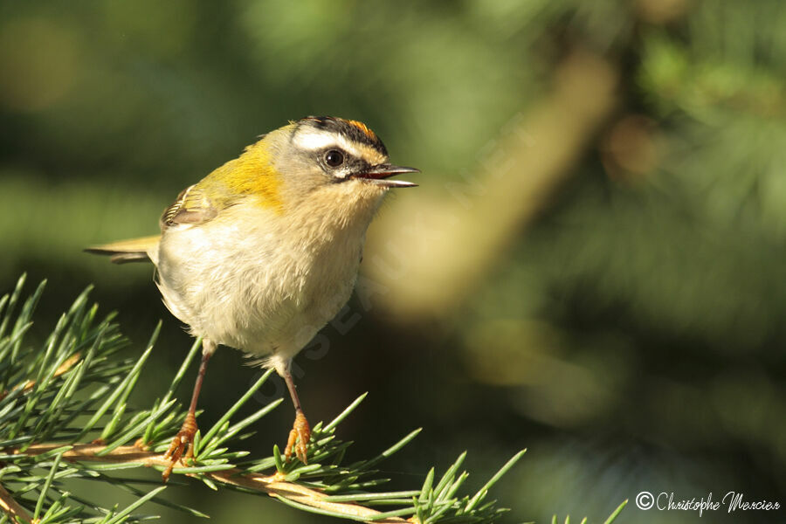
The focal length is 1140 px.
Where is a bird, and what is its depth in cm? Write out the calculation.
Location: (269, 250)
Opposite edges: (164, 480), (348, 121)
Apparent size = sqrt((348 - 164)^2 + (480 - 121)^2) = 403 px
True size: about 7.8 cm
Depth = focal length * true size / apparent size = 1140 * 7.8 / 403 = 22.1 cm
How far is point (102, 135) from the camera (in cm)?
25.4
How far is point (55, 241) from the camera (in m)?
0.247
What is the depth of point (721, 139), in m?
0.224
